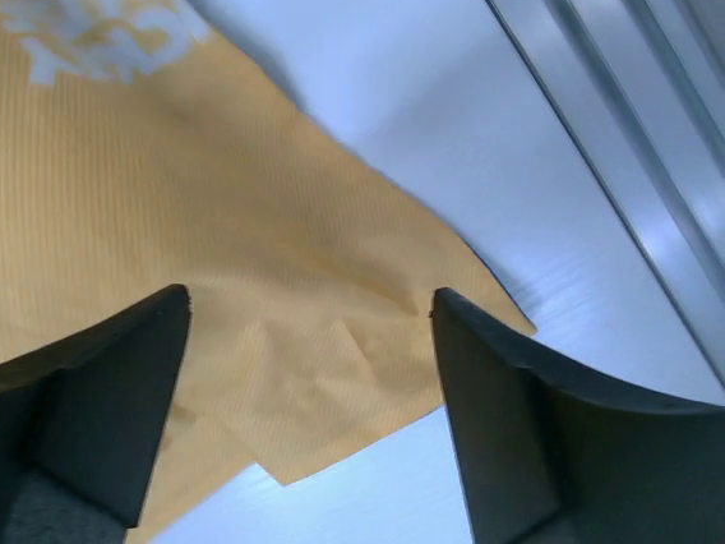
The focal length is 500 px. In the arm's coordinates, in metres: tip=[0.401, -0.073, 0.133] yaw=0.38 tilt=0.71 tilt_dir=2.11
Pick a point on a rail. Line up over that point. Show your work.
Rail: pixel (623, 121)
Spot straight below the gripper: (344, 235)
Gap right in the picture ≈ 0.137 m
Gap up in the picture ≈ 0.056 m
Picture right, in the arm's axes = (cos(yaw), sin(yaw)) = (cos(0.38), sin(0.38)) = (0.929, 0.371)
Picture up, in the arm's axes = (-sin(yaw), cos(yaw)) = (-0.371, 0.929)
Move = gap right * picture right + gap up * picture up = 0.137 * (0.929, 0.371) + 0.056 * (-0.371, 0.929) = (0.106, 0.103) m
Goal = tip + move = (0.401, -0.073) + (0.106, 0.103) = (0.507, 0.030) m
Distance to move = sqrt(0.106^2 + 0.103^2) = 0.148 m
Lined up already (within 0.02 m)? 0.148 >= 0.02, so no
